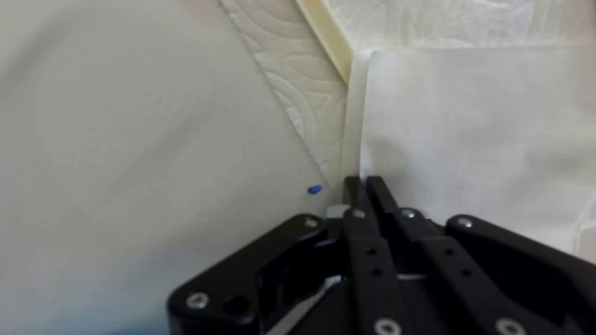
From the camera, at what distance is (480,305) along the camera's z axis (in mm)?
76

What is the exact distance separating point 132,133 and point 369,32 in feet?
0.382

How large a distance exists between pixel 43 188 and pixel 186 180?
0.074m

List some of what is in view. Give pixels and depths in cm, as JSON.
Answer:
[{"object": "cream strip", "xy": [328, 39], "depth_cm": 14.3}, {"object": "white napkin", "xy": [465, 130], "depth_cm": 16.1}, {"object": "embossed paper towel", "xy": [298, 74], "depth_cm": 14.9}]

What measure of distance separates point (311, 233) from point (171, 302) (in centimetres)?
5.0

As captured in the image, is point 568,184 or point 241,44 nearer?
point 241,44

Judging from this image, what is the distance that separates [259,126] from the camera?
0.526 feet

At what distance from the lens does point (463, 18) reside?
0.458 feet

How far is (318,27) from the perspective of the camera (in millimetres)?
141

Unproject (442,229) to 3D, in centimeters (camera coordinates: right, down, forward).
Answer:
(5.4, 2.3, 12.8)

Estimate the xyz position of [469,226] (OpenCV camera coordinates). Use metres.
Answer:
(0.059, 0.020, 0.118)

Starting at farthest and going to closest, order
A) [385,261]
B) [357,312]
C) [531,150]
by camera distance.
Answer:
[531,150] → [385,261] → [357,312]

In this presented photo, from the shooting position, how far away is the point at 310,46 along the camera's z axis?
0.144 meters

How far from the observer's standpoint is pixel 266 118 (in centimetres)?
15.9

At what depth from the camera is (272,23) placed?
0.140 m

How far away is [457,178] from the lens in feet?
0.564

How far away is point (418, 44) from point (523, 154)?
7.7 centimetres

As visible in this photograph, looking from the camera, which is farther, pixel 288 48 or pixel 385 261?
pixel 288 48
